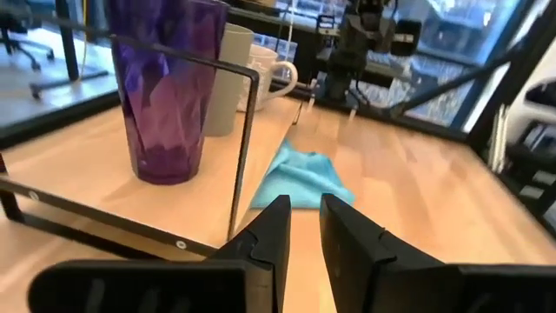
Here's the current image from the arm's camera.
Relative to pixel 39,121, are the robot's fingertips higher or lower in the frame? lower
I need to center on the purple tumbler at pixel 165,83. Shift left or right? left
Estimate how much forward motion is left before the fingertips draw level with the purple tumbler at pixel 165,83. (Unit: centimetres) 11.7 centimetres
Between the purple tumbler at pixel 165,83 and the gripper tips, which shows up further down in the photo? the gripper tips
